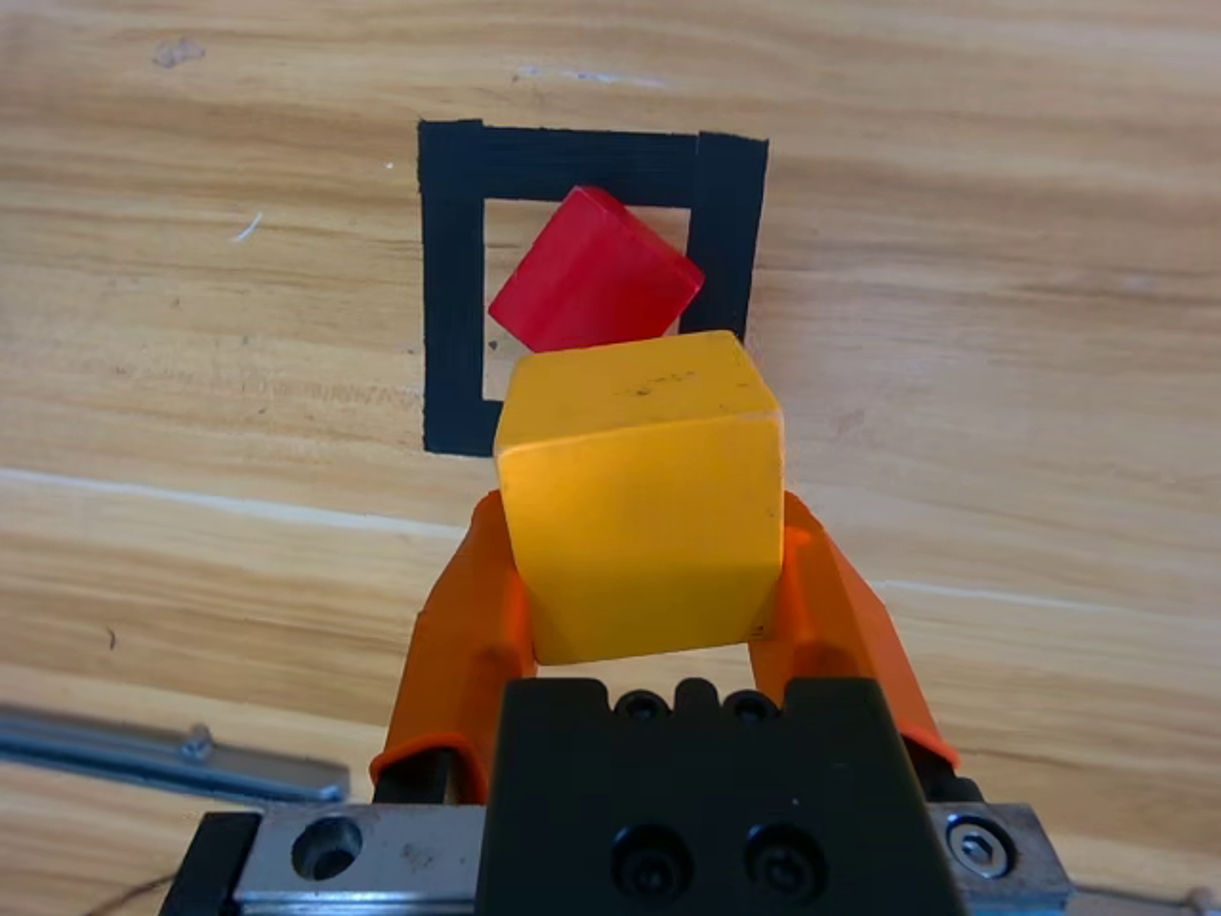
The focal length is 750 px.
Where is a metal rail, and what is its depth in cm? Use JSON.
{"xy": [174, 754], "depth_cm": 30.9}
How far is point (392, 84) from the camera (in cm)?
21.8
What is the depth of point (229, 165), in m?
0.233
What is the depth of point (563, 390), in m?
0.124
